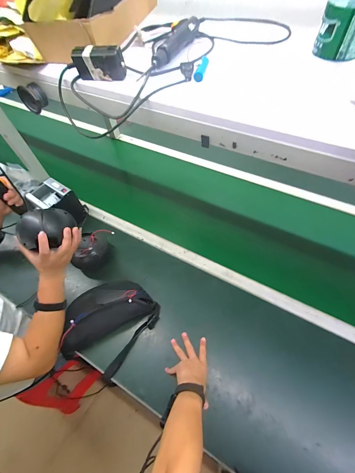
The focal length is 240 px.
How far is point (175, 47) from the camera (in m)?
0.481
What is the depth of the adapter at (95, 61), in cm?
46.1
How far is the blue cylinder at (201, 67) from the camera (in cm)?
45.7
